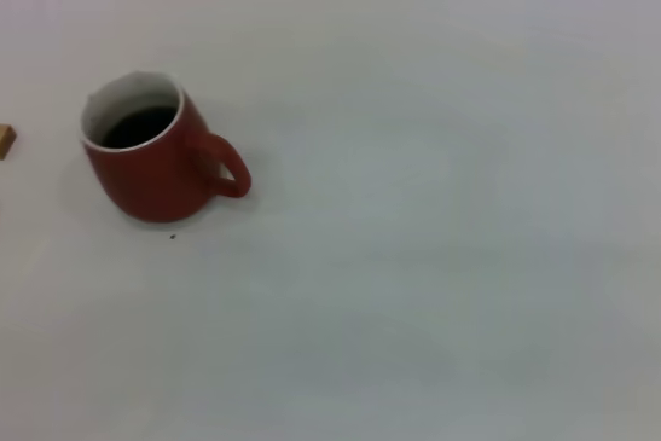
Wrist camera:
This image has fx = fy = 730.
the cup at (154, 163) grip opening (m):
0.09
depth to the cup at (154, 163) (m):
0.54
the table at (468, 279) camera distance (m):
0.55
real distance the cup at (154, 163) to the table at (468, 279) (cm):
24
